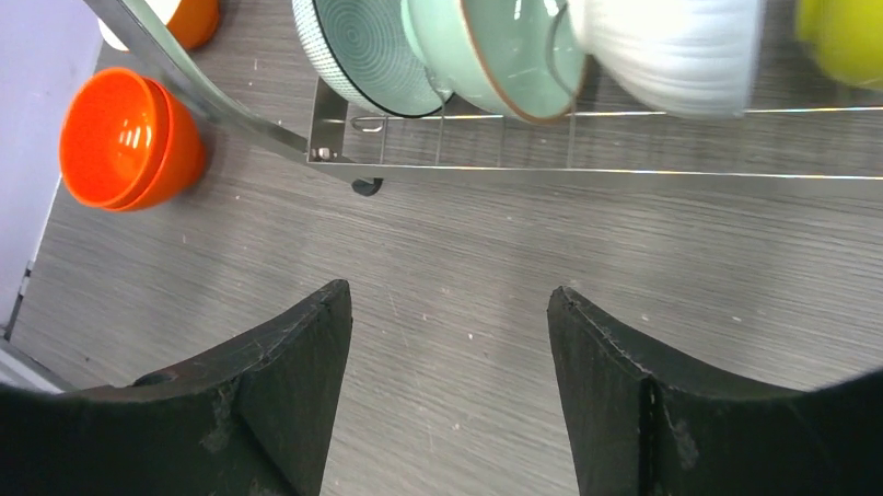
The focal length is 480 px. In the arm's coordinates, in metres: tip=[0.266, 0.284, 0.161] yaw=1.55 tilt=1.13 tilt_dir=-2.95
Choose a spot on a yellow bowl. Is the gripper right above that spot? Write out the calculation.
Yellow bowl: pixel (861, 8)
Spot straight below the gripper: (553, 317)
Gap right in the picture ≈ 0.124 m
Gap up in the picture ≈ 0.082 m
Picture right, in the arm's axes = (cos(yaw), sin(yaw)) = (cos(1.55), sin(1.55)) = (0.021, 1.000)
Picture up, in the arm's axes = (-sin(yaw), cos(yaw)) = (-1.000, 0.021)
Move = gap right × picture right + gap up × picture up = 0.124 × (0.021, 1.000) + 0.082 × (-1.000, 0.021) = (-0.079, 0.126) m
Goal = tip + move = (0.266, 0.284) + (-0.079, 0.126) = (0.187, 0.410) m
Length of the move = √((-0.079)² + 0.126²) = 0.149 m
Lined up (within 0.02 m)? 0.149 ≥ 0.02, so no
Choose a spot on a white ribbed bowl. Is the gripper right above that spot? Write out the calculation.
White ribbed bowl: pixel (667, 24)
Spot straight below the gripper: (553, 317)
Gap right in the picture ≈ 0.071 m
Gap up in the picture ≈ 0.085 m
Picture right, in the arm's axes = (cos(yaw), sin(yaw)) = (cos(1.55), sin(1.55)) = (0.021, 1.000)
Picture up, in the arm's axes = (-sin(yaw), cos(yaw)) = (-1.000, 0.021)
Move = gap right × picture right + gap up × picture up = 0.071 × (0.021, 1.000) + 0.085 × (-1.000, 0.021) = (-0.084, 0.073) m
Goal = tip + move = (0.266, 0.284) + (-0.084, 0.073) = (0.182, 0.357) m
Length of the move = √((-0.084)² + 0.073²) = 0.111 m
Lined up (within 0.02 m)? 0.111 ≥ 0.02, so no
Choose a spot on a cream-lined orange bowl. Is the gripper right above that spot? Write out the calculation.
Cream-lined orange bowl: pixel (188, 24)
Spot straight below the gripper: (553, 317)
Gap right in the picture ≈ -0.288 m
Gap up in the picture ≈ 0.250 m
Picture right, in the arm's axes = (cos(yaw), sin(yaw)) = (cos(1.55), sin(1.55)) = (0.021, 1.000)
Picture up, in the arm's axes = (-sin(yaw), cos(yaw)) = (-1.000, 0.021)
Move = gap right × picture right + gap up × picture up = -0.288 × (0.021, 1.000) + 0.250 × (-1.000, 0.021) = (-0.256, -0.283) m
Goal = tip + move = (0.266, 0.284) + (-0.256, -0.283) = (0.010, 0.001) m
Length of the move = √((-0.256)² + (-0.283)²) = 0.382 m
Lined up (within 0.02 m)? 0.382 ≥ 0.02, so no
